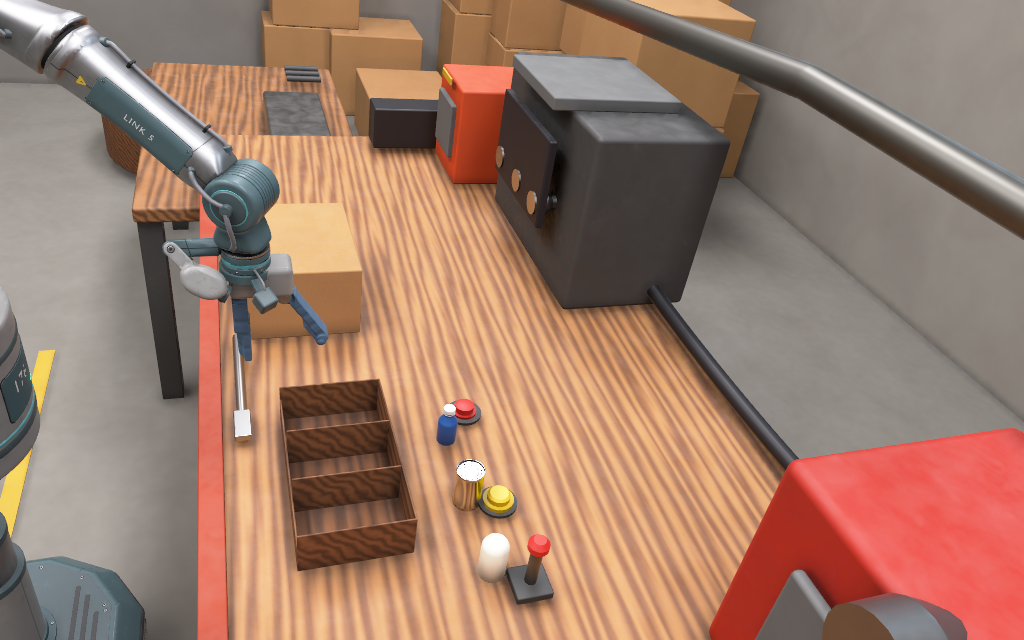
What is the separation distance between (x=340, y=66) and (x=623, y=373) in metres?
3.633

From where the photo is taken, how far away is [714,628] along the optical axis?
45.60 inches

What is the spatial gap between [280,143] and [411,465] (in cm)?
141.4

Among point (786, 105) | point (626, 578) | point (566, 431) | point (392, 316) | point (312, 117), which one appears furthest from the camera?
point (786, 105)

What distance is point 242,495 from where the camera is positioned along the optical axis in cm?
128.0

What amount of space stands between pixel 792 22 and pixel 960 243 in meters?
1.676

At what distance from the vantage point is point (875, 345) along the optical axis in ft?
11.622

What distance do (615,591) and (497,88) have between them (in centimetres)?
151.0

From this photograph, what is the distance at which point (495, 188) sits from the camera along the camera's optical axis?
237.2cm

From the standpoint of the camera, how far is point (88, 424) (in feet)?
8.122

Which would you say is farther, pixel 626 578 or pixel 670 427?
pixel 670 427

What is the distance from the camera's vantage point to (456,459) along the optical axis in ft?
4.647

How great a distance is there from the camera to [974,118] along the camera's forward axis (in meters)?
3.343

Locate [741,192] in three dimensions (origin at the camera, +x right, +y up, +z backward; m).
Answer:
(1.410, 0.783, -4.773)

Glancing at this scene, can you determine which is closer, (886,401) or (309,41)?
(886,401)

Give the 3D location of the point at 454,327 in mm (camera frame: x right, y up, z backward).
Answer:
(-130, -17, -1750)

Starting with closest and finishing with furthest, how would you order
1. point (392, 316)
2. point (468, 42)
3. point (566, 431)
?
point (566, 431) < point (392, 316) < point (468, 42)

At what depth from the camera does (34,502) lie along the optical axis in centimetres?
220.7

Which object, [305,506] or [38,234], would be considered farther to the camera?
[38,234]

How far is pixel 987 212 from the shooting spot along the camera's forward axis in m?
1.093

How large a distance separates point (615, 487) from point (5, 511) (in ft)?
5.831

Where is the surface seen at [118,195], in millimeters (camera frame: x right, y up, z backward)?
(-1860, 588, -3672)

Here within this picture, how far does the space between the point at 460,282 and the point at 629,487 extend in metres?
0.716
